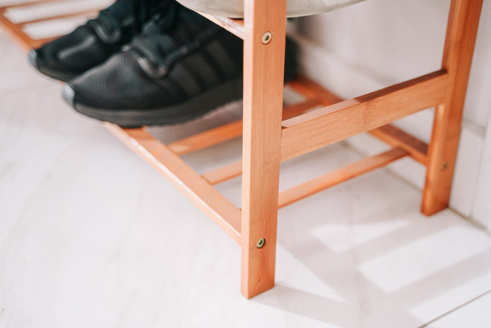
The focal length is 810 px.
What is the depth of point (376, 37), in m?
0.916
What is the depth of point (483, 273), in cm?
80.4
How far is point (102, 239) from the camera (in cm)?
85.3
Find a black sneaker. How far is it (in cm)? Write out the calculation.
Location: (167, 75)
Edges: (67, 100), (290, 41)
Span in pixels = √((290 - 67)² + (100 - 41)²) = 231 px
Physical span ≈ 25.9 cm
Depth = focal length × physical span / span in pixels = 810 × 25.9 / 231 = 90.8 cm
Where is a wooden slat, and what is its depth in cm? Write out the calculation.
Location: (361, 113)
Edges: (281, 143), (448, 79)
Span in pixels = √((448 - 281)² + (143 - 79)²) = 179 px
Physical span ≈ 16.4 cm
Depth = focal length × physical span / span in pixels = 810 × 16.4 / 179 = 74.2 cm
